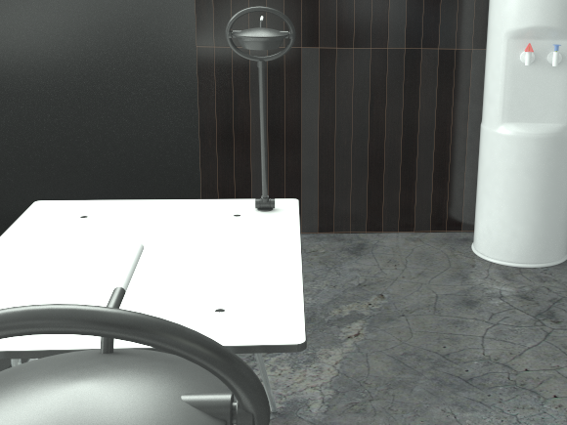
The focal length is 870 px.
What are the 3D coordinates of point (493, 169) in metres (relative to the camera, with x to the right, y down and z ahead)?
(0.89, -0.18, 3.60)

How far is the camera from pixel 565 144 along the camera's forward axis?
138 inches

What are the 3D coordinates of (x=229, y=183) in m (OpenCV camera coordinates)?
(-0.25, -0.14, 4.03)

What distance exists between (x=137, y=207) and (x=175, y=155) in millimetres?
1715

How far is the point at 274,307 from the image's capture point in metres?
1.69

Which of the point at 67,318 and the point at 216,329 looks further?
the point at 216,329

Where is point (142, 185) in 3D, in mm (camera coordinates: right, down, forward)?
(-643, -129, 4052)

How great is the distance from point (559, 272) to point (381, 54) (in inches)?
48.3

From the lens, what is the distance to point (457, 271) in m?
3.64

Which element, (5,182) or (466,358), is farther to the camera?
(5,182)

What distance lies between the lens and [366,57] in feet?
12.6

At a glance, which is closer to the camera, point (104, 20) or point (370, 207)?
point (104, 20)

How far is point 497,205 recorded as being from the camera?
11.9 ft

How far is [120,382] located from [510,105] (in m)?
3.31

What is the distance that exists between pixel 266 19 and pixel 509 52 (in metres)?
1.07

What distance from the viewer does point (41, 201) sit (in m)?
2.37

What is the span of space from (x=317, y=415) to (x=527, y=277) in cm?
137

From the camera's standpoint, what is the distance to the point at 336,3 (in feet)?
12.3

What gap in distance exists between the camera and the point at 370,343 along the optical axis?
3.02 meters

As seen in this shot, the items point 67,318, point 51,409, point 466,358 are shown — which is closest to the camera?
point 67,318

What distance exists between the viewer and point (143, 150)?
13.1ft

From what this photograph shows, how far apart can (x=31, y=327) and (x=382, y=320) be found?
2.92 meters

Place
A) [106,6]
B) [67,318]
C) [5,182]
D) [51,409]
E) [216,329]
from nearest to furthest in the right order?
1. [67,318]
2. [51,409]
3. [216,329]
4. [106,6]
5. [5,182]
